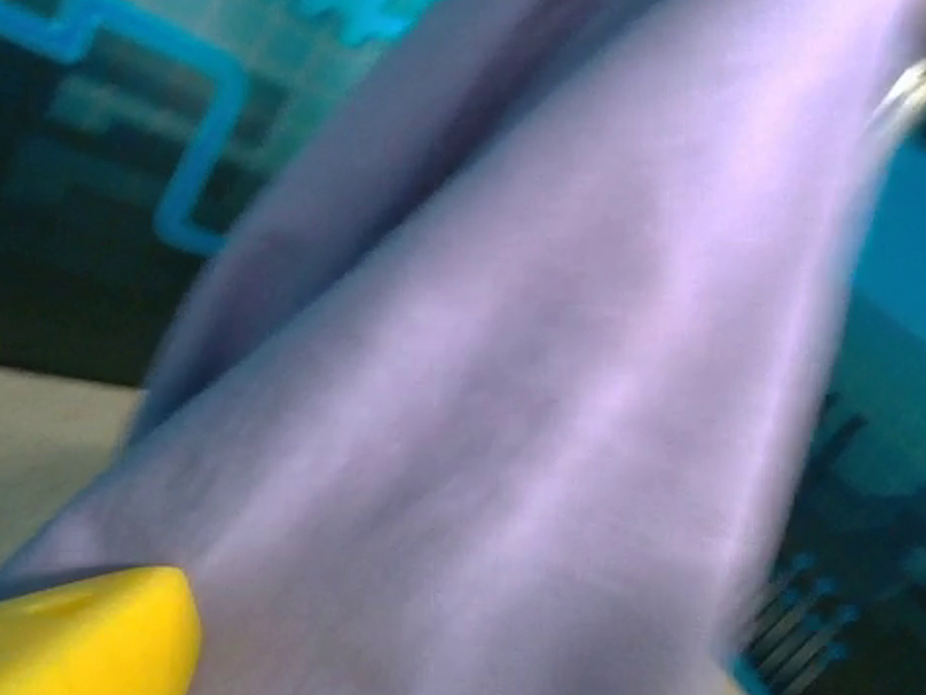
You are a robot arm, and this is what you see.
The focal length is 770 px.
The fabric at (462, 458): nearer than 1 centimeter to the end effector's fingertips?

No

